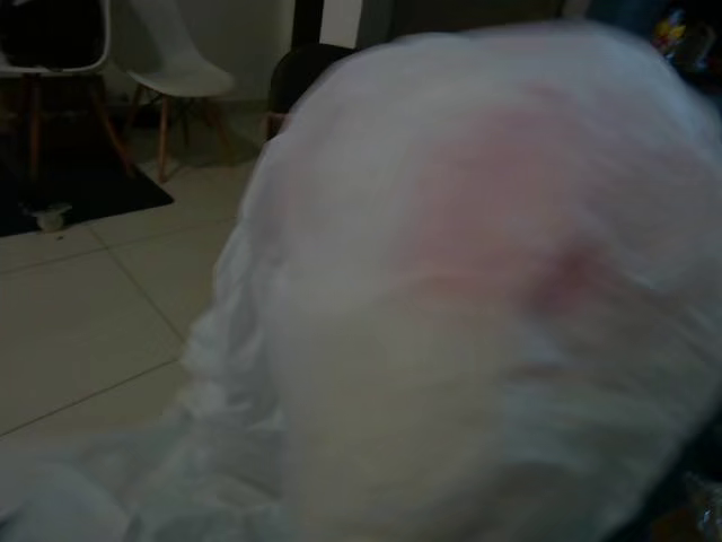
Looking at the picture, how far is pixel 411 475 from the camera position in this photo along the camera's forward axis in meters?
0.138

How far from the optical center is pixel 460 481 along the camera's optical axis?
0.133m

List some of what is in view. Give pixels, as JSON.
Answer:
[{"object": "bag", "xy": [474, 294]}]

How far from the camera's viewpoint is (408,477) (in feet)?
0.453

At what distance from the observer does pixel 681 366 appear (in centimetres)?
14.0

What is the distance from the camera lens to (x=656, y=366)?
0.139 meters

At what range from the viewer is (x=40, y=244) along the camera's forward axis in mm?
1375

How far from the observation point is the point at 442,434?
0.447ft

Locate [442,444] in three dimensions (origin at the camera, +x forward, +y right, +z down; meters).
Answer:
(0.136, 0.024, 0.054)

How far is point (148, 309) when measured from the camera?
1.223 meters
